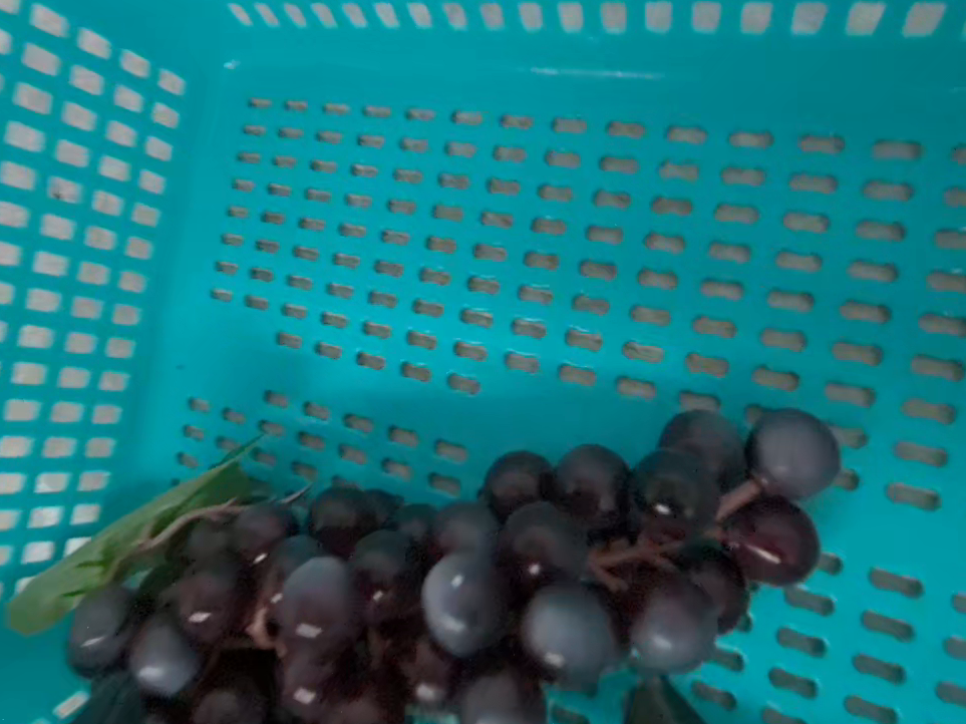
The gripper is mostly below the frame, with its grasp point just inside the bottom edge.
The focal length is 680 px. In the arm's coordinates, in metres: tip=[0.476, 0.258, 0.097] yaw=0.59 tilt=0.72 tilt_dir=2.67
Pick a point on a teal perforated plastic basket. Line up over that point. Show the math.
Teal perforated plastic basket: pixel (420, 101)
Where the gripper would land: (555, 584)
Offset right in the image ≈ -0.036 m
Offset up in the image ≈ 0.128 m
Image right, in the arm's axes = (cos(yaw), sin(yaw)) = (cos(0.59), sin(0.59)) = (0.831, 0.556)
Image up, in the arm's axes = (-sin(yaw), cos(yaw)) = (-0.556, 0.831)
Move = offset right * image right + offset up * image up = -0.036 * (0.831, 0.556) + 0.128 * (-0.556, 0.831) = (-0.101, 0.086) m
Target = tip + move = (0.476, 0.258) + (-0.101, 0.086) = (0.375, 0.344) m
Length of the move = sqrt((-0.101)^2 + 0.086^2) = 0.133 m
Already lined up (within 0.02 m)? 0.133 >= 0.02, so no
